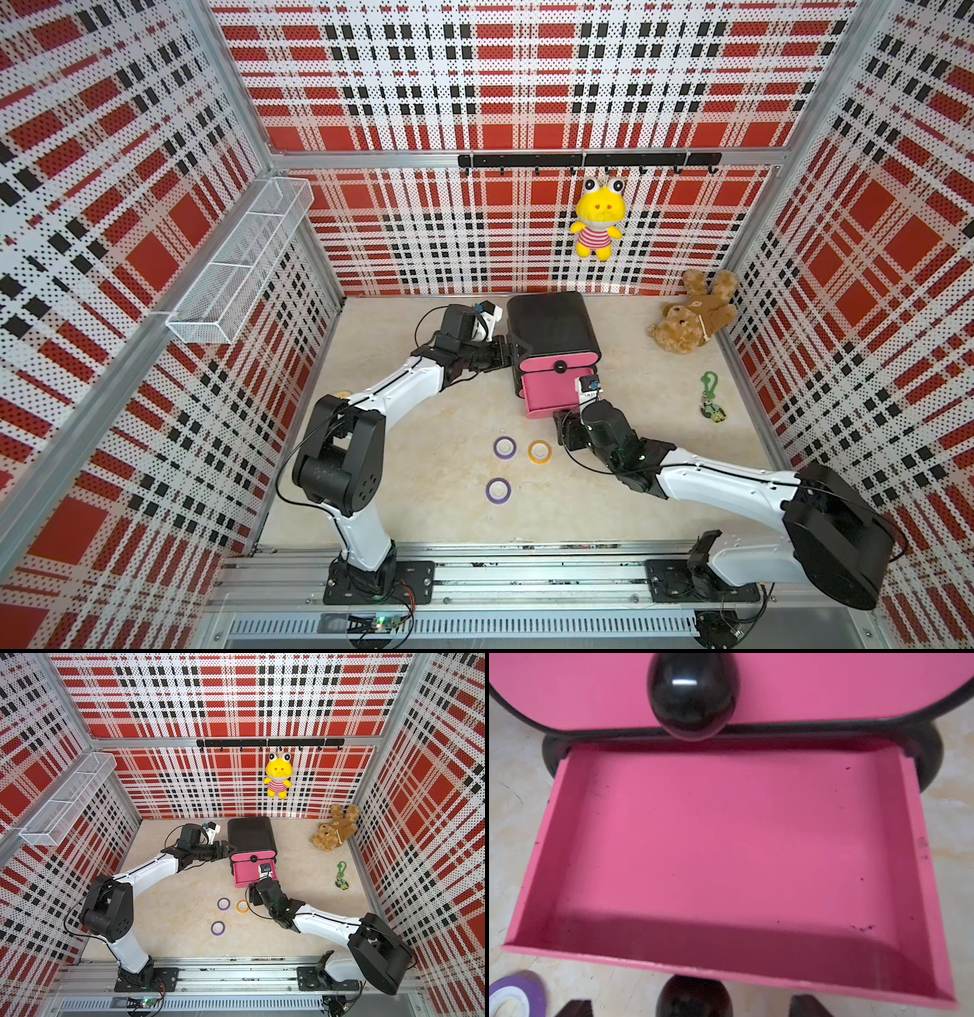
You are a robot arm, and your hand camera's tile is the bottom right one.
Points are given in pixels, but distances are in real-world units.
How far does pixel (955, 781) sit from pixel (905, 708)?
Somewhere around 18.9 cm.
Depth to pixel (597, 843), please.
About 16.0 cm from the camera.
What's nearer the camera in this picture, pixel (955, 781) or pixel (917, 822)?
Pixel (917, 822) is the nearer one.
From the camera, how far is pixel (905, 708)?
Its depth is about 12.2 cm.
